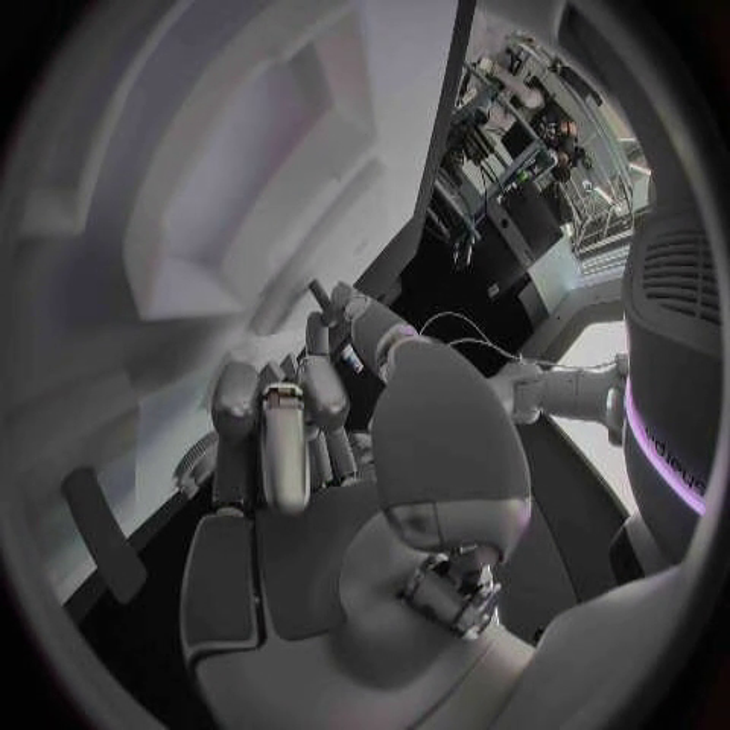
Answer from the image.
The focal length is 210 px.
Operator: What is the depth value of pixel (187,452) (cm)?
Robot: 14.1
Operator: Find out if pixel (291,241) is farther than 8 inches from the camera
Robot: no
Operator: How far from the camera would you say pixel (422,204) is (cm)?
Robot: 22.1
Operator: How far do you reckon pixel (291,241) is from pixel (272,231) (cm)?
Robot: 1.4
